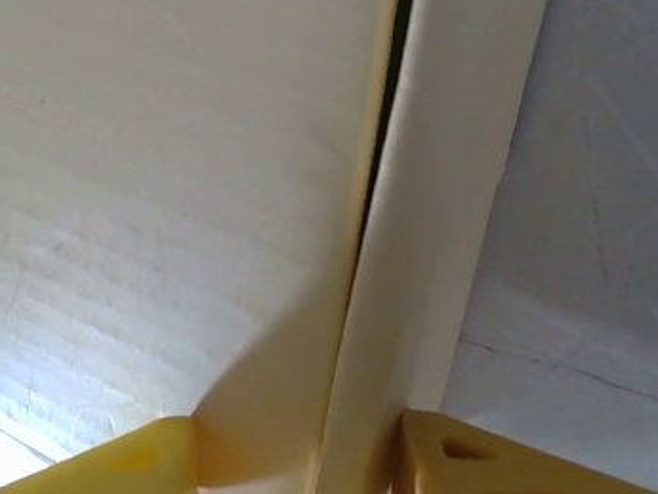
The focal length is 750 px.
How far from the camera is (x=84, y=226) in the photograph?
9.7 centimetres

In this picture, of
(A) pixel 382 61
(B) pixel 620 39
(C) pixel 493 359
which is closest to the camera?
(A) pixel 382 61

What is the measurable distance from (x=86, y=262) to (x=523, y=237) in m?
0.060

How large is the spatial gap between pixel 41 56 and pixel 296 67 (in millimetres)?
35

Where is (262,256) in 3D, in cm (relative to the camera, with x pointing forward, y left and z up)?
(8.6, 0.8, -0.1)

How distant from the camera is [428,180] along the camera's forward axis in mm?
81

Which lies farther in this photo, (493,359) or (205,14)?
(493,359)

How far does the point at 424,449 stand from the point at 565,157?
0.043 metres

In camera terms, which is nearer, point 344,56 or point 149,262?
point 344,56

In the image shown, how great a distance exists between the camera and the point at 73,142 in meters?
0.091

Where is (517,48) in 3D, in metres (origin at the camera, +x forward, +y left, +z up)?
(0.089, -0.023, 0.024)

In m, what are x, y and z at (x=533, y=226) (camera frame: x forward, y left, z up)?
(0.106, -0.028, 0.003)

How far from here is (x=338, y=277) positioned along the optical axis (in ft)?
0.270

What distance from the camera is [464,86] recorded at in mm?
80

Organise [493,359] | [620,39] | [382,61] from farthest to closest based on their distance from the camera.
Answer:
[493,359] → [620,39] → [382,61]

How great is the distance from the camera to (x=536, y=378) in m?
0.116

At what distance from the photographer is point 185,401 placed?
9.9 centimetres

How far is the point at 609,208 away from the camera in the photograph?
100 mm

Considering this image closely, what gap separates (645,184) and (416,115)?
0.039 m

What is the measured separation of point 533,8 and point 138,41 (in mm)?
47

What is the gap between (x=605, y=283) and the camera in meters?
0.105

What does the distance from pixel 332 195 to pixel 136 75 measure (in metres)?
0.026

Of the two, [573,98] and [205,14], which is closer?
[205,14]
